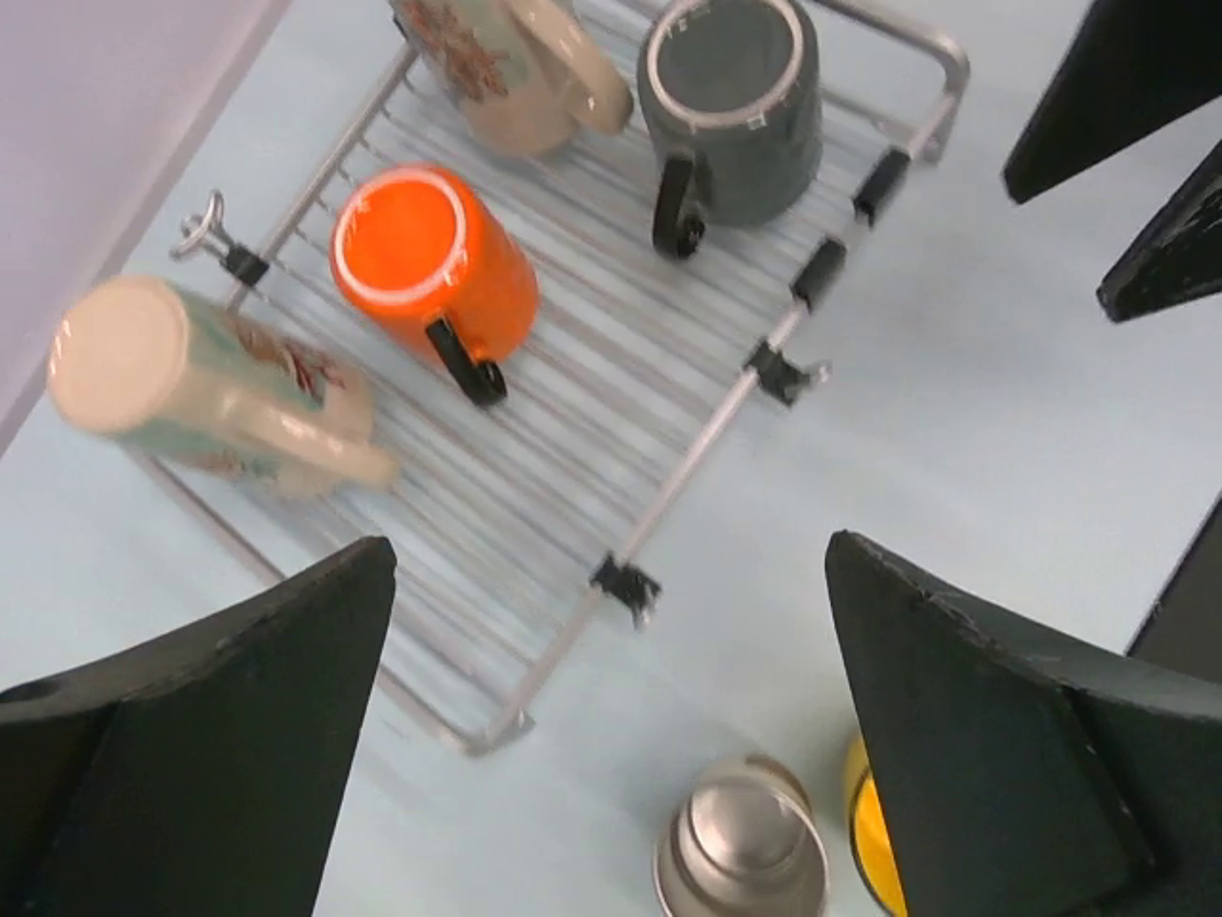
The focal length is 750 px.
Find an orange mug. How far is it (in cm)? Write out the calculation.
Pixel: (426, 262)
Opposite edges: (352, 196), (523, 339)
Span in the image = √((523 - 352)² + (339 - 196)²) = 223 px
Real span ≈ 11.4 cm
Depth = focal length × real span / span in the image = 750 × 11.4 / 223 = 38.3 cm
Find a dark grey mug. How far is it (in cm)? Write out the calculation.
Pixel: (728, 67)
Opposite edges: (649, 131), (819, 123)
Span in the image = √((819 - 649)² + (131 - 123)²) = 170 px
Real span ≈ 8.1 cm
Depth = focal length × real span / span in the image = 750 × 8.1 / 170 = 35.7 cm
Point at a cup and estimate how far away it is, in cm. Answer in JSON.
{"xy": [163, 373], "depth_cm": 31.0}
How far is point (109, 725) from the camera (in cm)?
7.3
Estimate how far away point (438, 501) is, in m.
0.467
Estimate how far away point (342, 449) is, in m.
0.365
